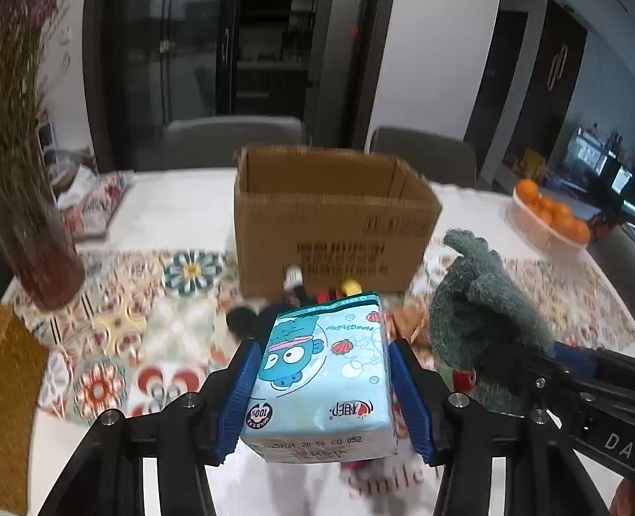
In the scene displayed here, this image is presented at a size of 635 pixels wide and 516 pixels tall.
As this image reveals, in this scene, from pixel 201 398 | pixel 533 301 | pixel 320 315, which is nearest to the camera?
pixel 201 398

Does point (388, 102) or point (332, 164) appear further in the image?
point (388, 102)

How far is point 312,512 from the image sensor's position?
0.620 feet

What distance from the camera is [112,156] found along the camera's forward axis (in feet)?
4.46

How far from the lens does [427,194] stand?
1.121ft

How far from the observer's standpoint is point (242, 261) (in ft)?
1.06

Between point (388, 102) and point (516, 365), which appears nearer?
point (516, 365)

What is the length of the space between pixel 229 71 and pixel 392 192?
1.26 metres

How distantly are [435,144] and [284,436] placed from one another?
33.45 inches

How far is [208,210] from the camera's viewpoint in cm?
51.7

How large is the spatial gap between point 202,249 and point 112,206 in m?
0.25

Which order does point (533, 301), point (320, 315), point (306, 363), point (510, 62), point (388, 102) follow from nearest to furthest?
point (306, 363) → point (320, 315) → point (533, 301) → point (388, 102) → point (510, 62)

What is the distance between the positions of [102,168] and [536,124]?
3.62 meters

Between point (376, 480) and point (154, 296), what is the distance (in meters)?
0.36

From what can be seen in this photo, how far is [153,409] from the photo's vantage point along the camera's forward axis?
243 mm

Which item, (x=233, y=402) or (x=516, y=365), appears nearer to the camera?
(x=233, y=402)

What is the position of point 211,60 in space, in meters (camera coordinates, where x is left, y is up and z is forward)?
(0.589, 1.094, 1.246)

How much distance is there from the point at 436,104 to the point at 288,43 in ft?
8.15

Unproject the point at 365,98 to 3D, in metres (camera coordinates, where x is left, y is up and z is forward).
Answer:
(-0.238, 0.809, 1.289)

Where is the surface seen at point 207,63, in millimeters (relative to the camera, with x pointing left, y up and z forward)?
(592, 1051, 1212)

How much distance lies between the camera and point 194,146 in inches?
24.72

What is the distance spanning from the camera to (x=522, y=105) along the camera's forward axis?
194.6cm

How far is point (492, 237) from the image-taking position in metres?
0.57
